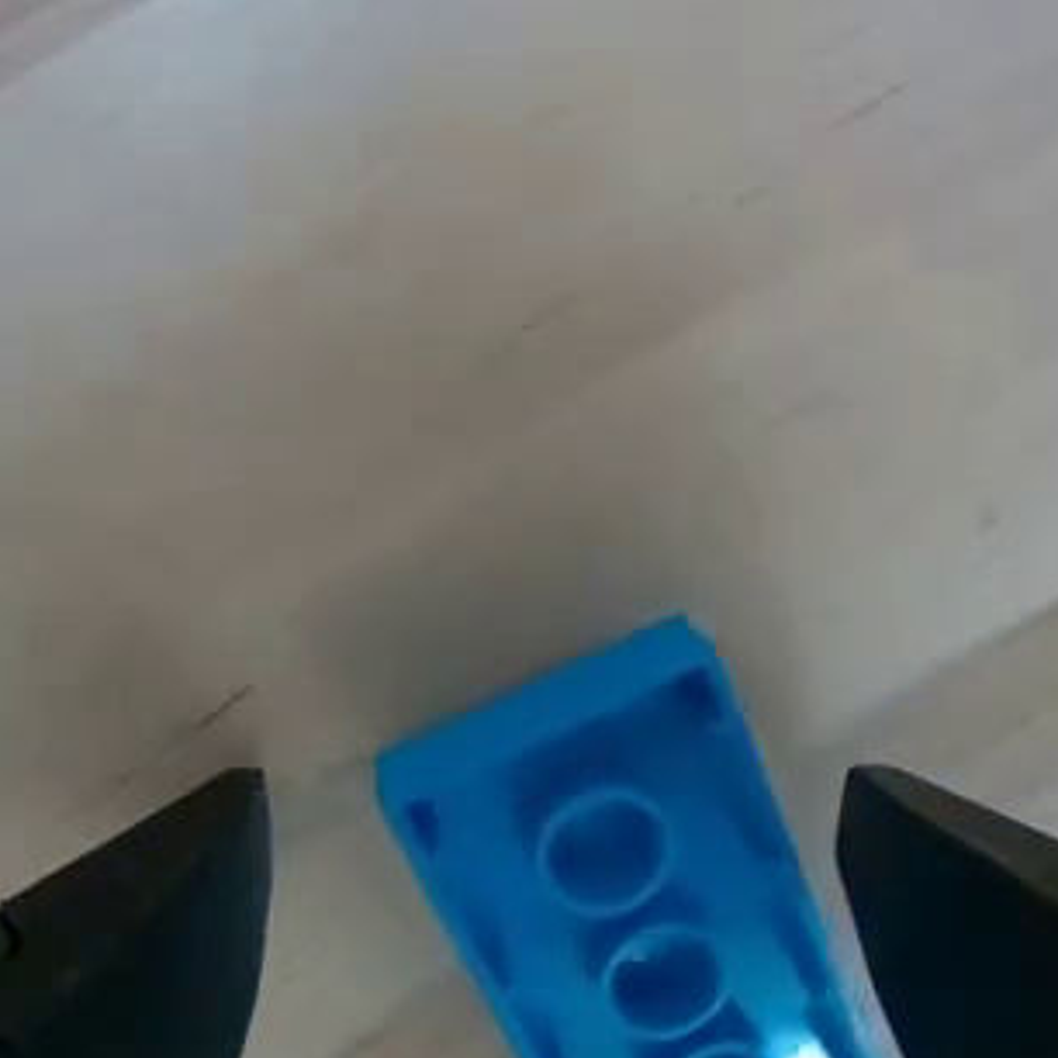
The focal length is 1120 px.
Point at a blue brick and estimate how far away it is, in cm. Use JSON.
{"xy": [648, 924], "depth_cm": 10.7}
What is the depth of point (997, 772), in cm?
12.8
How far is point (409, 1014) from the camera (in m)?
0.12
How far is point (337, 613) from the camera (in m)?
0.11
